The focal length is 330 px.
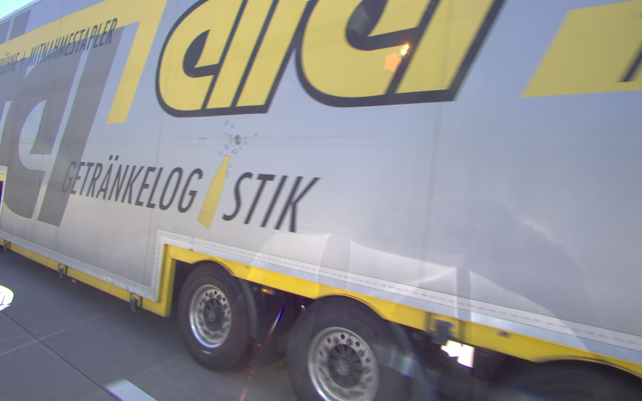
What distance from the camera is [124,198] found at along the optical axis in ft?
11.4

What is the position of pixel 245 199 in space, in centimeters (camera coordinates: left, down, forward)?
(62, -7, 264)

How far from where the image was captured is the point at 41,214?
4.47 meters

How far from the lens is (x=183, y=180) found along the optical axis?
9.82 feet

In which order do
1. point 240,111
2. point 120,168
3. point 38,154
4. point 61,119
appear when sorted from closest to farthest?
1. point 240,111
2. point 120,168
3. point 61,119
4. point 38,154

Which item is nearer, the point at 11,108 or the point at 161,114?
the point at 161,114

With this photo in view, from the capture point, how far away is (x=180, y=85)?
10.3 feet

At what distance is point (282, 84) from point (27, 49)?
17.0 feet

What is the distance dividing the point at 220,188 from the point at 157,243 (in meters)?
0.96

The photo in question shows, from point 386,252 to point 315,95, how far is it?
116cm

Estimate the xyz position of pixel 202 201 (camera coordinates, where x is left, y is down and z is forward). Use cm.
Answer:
(104, -7, 286)

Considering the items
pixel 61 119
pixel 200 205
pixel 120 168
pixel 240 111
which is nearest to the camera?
pixel 240 111

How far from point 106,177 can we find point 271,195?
7.84 ft

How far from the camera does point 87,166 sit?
3.92 meters

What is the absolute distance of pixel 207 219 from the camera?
281 cm

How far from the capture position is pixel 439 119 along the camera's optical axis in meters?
1.89

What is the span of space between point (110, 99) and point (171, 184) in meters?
1.49

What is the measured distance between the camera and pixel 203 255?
281 centimetres

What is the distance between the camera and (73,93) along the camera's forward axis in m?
4.22

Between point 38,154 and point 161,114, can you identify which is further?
point 38,154

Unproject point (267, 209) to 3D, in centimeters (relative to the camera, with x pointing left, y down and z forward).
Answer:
(41, 0, 249)

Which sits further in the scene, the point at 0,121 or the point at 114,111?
the point at 0,121

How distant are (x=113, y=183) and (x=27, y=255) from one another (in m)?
2.35
